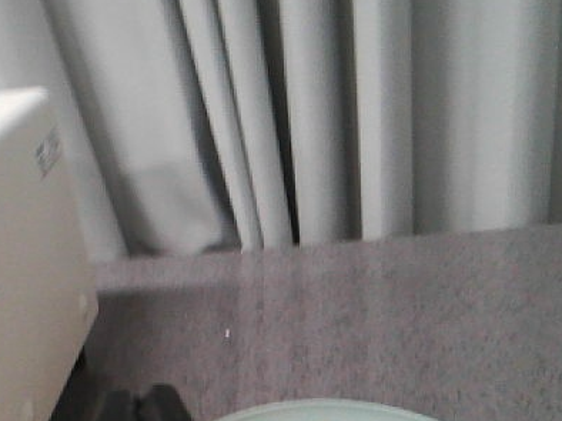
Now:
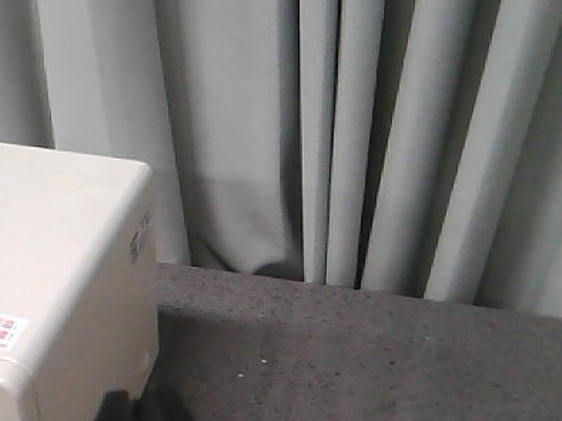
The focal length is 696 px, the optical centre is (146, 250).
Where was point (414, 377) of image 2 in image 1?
[363, 295]
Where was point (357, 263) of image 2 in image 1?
[290, 222]
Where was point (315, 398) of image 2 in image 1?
[268, 329]
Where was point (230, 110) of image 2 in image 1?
[137, 90]
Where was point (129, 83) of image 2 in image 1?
[35, 77]
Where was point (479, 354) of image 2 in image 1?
[424, 267]
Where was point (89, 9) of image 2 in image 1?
out of view
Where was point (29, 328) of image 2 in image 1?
out of view
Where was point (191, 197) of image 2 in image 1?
[119, 193]
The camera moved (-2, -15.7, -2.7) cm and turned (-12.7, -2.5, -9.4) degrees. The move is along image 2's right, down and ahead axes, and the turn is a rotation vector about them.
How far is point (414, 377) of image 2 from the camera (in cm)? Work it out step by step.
Match in image 1: (363, 295)
Lens distortion: small
Without the rotation = (363, 295) rotated by (12.7, 2.5, 9.4) degrees = (400, 178)
Disparity in y = 178 - 377 = -199 px
Pixels from centre = 178 - 250 = -72 px
Depth = (focal length × move down - pixels from centre × move ahead) / disparity = (696 × (-15.7) - (-72) × (-2.7)) / (-199) = (-10927.2 - 194.4) / (-199) = -11121.6 / (-199) = 55.9 cm
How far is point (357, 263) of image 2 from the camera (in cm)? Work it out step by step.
Match in image 1: (290, 222)
Lens distortion: small
Without the rotation = (290, 222) rotated by (12.7, 2.5, 9.4) degrees = (343, 91)
Disparity in y = 91 - 263 = -172 px
Pixels from centre = 91 - 250 = -159 px
Depth = (focal length × move down - pixels from centre × move ahead) / disparity = (696 × (-15.7) - (-159) × (-2.7)) / (-172) = (-10927.2 - 429.3) / (-172) = -11356.5 / (-172) = 66.0 cm
